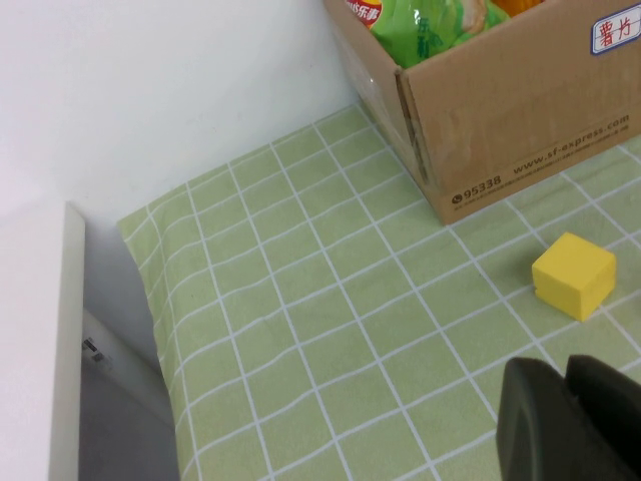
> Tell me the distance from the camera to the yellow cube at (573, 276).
0.383 m, roughly.
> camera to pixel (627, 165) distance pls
Around 0.468 m.
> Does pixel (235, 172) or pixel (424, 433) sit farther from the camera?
Looks like pixel (235, 172).
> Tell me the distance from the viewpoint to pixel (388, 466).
Pixel (388, 466) sits about 0.380 m away.
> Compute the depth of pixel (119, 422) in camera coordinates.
I'd estimate 0.873 m.
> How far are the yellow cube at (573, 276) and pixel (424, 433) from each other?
Roughly 0.137 m.
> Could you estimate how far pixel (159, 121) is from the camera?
I'd estimate 0.604 m.
